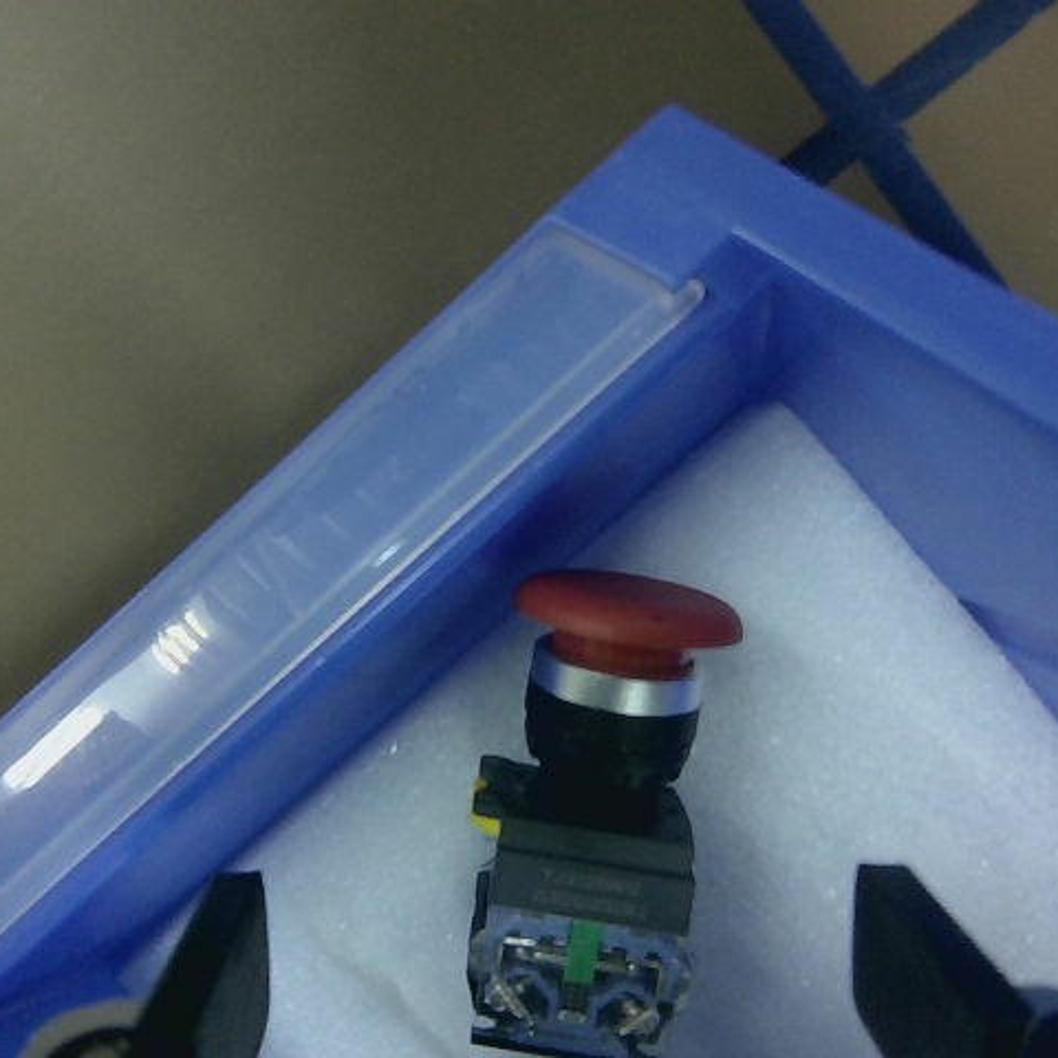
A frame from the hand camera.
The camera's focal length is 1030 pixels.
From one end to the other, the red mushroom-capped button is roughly 36mm.
